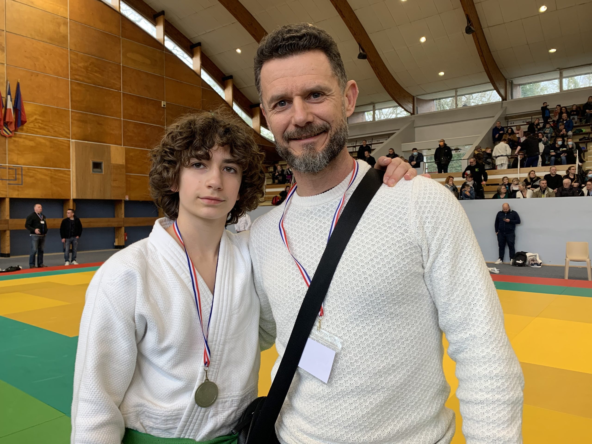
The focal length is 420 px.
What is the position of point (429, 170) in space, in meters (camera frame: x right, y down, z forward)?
(5.31, -2.05, 16.56)

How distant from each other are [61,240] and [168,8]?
35.9 ft

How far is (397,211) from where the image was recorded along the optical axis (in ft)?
4.65

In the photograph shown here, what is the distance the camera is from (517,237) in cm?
1172

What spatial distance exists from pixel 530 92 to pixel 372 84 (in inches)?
322

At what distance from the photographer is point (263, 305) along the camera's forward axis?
184 cm

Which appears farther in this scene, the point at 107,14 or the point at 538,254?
the point at 107,14

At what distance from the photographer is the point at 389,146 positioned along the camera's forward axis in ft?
68.4

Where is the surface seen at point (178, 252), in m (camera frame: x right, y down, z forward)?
(-0.48, 0.13, 1.71)

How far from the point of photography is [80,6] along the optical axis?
16.0 metres

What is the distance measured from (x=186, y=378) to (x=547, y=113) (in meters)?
20.8

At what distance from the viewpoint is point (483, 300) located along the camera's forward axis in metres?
1.29

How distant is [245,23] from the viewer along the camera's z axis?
1739 centimetres

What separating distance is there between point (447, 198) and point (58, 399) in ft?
11.1

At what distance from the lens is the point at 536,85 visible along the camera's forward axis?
21.3 meters

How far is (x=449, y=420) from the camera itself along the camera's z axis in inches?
58.2

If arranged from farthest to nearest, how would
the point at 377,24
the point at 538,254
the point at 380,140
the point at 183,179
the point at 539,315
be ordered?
1. the point at 380,140
2. the point at 377,24
3. the point at 538,254
4. the point at 539,315
5. the point at 183,179

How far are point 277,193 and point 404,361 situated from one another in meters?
18.0

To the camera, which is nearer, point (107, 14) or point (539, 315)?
point (539, 315)

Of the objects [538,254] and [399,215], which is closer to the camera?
[399,215]

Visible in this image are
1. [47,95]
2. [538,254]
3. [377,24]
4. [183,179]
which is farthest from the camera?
[377,24]

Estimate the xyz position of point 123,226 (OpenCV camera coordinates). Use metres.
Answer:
(-7.24, 0.19, 17.41)

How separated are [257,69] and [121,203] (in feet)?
56.7
